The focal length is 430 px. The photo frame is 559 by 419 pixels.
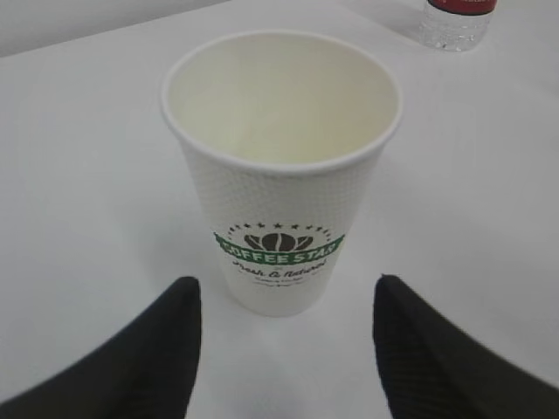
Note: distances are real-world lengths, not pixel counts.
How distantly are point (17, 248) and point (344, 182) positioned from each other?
0.657 ft

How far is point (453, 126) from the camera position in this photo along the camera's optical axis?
0.332 m

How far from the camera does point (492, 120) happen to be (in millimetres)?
338

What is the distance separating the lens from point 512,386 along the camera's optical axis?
0.223 ft

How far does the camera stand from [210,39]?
1.395ft

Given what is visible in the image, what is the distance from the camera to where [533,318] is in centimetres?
21.8

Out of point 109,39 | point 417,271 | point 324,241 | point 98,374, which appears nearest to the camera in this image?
point 98,374

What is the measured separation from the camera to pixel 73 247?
24.5 cm

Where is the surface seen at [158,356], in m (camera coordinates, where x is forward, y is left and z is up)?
(0.085, 0.024, -0.032)

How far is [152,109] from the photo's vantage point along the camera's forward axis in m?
0.340

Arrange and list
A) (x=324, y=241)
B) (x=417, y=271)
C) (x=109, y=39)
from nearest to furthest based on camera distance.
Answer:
(x=324, y=241)
(x=417, y=271)
(x=109, y=39)

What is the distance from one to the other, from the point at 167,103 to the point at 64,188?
0.169 m

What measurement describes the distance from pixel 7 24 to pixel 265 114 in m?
0.340

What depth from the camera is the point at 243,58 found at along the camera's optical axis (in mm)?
179

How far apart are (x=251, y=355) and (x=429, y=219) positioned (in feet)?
0.445

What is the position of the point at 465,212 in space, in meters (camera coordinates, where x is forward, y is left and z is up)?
(0.269, -0.115, -0.011)

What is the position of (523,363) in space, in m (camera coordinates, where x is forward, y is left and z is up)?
(0.203, -0.114, -0.079)

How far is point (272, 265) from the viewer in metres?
0.175

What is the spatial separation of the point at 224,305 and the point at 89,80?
0.252 meters

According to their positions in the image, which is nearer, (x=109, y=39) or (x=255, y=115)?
(x=255, y=115)

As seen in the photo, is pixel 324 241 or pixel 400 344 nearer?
pixel 400 344

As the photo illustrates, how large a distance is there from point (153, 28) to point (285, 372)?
37.3 cm

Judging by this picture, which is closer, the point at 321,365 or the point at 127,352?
the point at 127,352
